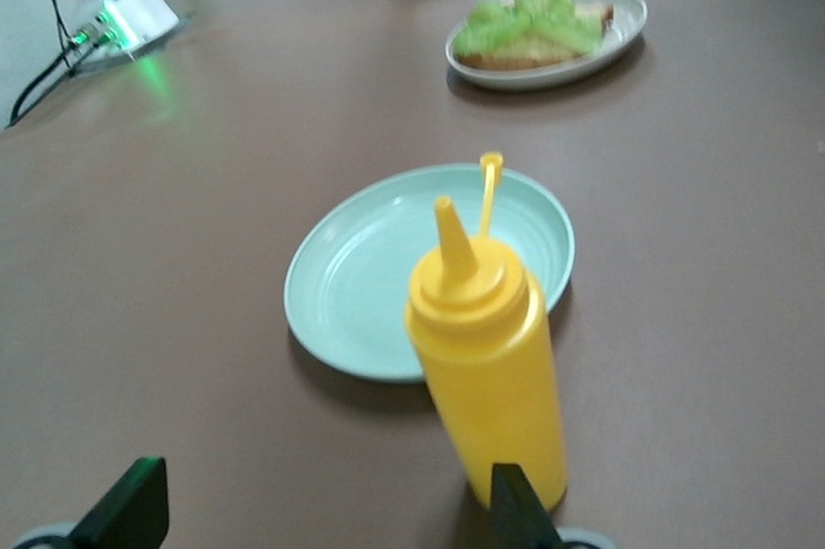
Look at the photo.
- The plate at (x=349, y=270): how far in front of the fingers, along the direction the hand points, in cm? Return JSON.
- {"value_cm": 25.5}
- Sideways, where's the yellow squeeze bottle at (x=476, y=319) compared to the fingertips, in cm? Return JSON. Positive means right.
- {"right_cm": 4.2}
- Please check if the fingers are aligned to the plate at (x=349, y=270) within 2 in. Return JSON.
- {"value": true}
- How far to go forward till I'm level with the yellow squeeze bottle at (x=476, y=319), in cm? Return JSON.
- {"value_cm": 0.6}
